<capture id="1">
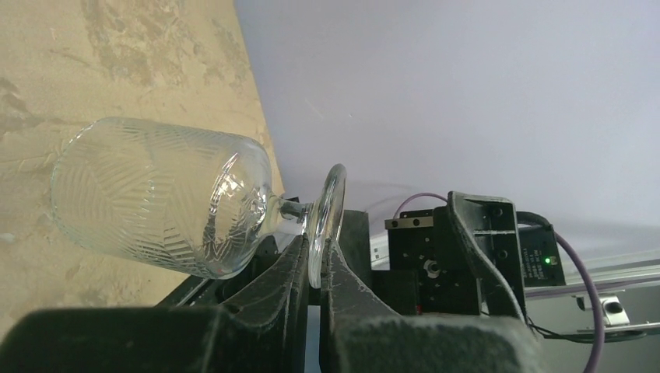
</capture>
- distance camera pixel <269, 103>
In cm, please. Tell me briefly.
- It's 75.3 centimetres away.
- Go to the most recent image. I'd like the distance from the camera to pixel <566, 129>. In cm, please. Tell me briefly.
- Pixel <566, 129> sits about 69.5 centimetres away.
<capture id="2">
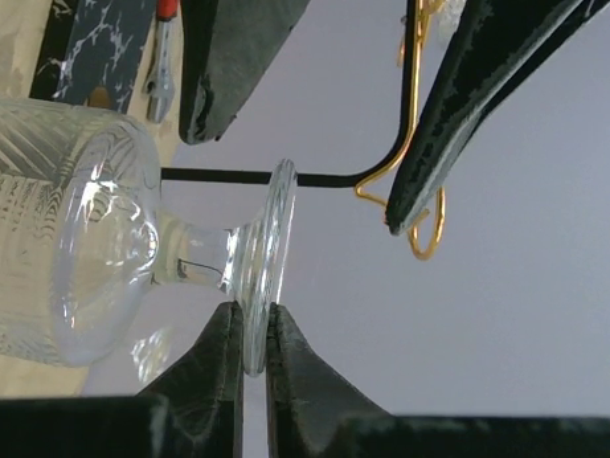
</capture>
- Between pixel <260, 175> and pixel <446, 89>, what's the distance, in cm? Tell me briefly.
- Roughly 33.7 centimetres in a straight line.
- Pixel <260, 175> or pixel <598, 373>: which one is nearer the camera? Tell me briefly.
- Closer: pixel <260, 175>
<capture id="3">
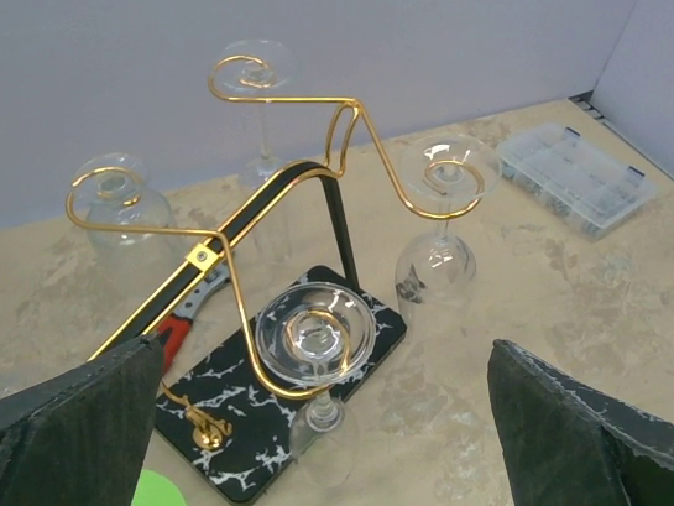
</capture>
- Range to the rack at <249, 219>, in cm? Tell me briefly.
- 36.4 centimetres or so.
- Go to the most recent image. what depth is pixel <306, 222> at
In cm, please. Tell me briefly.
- 73.2 centimetres or so.
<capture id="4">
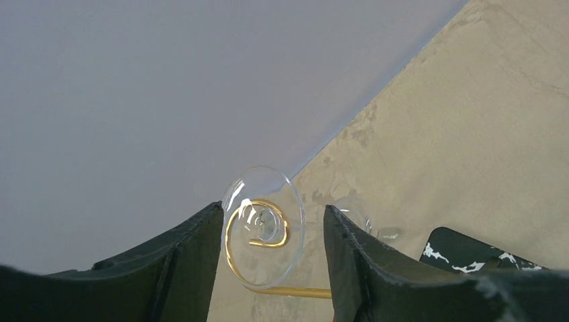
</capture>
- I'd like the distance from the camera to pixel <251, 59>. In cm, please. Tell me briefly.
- It's about 35.6 centimetres away.
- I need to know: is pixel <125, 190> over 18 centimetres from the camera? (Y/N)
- Y.
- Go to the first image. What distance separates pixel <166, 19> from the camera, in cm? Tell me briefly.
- Somewhere near 42.3 centimetres.
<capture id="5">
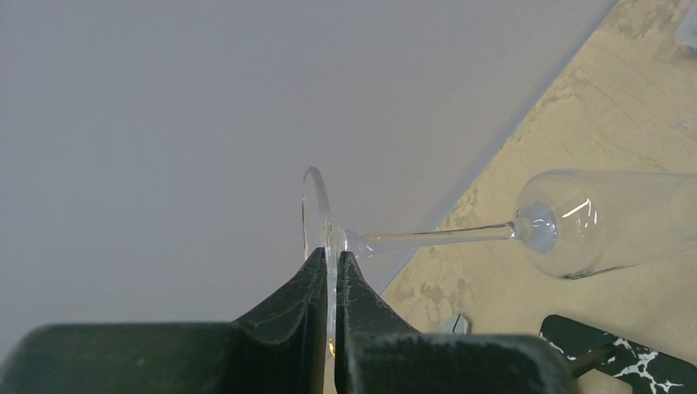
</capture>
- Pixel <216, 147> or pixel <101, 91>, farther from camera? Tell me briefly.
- Pixel <216, 147>.
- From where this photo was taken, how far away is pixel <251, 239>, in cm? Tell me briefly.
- 48.4 centimetres, roughly.
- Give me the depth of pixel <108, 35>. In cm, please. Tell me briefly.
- I'd say 30.8 centimetres.
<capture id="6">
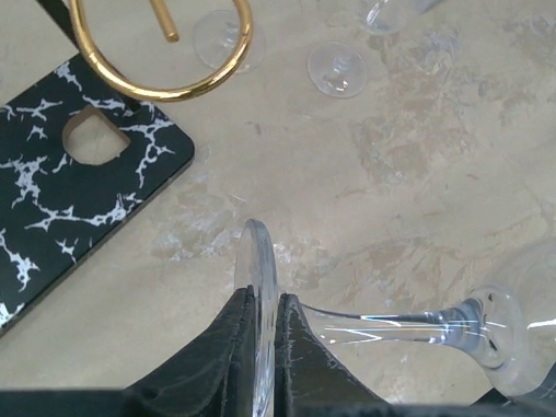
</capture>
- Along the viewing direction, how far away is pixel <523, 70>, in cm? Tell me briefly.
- Its depth is about 56.8 centimetres.
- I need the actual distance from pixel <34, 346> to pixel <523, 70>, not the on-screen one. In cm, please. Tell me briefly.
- That's roughly 59.9 centimetres.
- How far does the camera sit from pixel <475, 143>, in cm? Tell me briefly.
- Its depth is about 52.1 centimetres.
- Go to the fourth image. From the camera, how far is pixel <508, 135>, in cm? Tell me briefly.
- Somewhere near 35.5 centimetres.
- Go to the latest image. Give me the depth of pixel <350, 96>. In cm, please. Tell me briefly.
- It's roughly 50.1 centimetres from the lens.
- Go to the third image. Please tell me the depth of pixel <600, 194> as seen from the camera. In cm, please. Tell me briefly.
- 74.7 centimetres or so.
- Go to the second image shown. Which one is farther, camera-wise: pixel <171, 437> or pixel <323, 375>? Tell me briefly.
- Probably pixel <323, 375>.
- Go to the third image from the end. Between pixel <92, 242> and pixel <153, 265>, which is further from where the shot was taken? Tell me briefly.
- I think pixel <92, 242>.
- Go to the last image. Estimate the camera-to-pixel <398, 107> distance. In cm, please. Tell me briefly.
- It's 51.1 centimetres away.
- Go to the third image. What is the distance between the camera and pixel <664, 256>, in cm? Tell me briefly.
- Looks like 71.4 centimetres.
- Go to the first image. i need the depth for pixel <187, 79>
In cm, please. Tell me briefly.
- Around 44.4 centimetres.
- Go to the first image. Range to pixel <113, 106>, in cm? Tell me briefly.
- 31.5 centimetres or so.
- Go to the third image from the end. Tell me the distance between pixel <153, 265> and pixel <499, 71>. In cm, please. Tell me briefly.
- About 46.9 centimetres apart.
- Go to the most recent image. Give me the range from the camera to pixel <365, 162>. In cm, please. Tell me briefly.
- That's 48.2 centimetres.
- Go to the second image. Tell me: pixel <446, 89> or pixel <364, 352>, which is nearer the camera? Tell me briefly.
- Pixel <446, 89>, it seems.
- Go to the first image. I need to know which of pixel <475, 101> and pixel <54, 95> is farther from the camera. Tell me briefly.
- Pixel <475, 101> sits farther back.
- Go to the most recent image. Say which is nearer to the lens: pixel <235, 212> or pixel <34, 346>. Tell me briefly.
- pixel <34, 346>
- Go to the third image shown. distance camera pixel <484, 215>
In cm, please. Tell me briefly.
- 75.4 centimetres from the camera.
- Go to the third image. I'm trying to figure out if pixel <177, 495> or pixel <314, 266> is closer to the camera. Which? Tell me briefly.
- Pixel <177, 495>, it seems.
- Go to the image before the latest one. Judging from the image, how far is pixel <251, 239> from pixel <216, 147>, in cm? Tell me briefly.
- About 14.2 centimetres.
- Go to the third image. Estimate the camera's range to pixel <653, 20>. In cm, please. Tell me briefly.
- It's about 86.2 centimetres away.
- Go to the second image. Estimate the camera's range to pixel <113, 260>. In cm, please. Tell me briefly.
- It's 12.7 centimetres away.
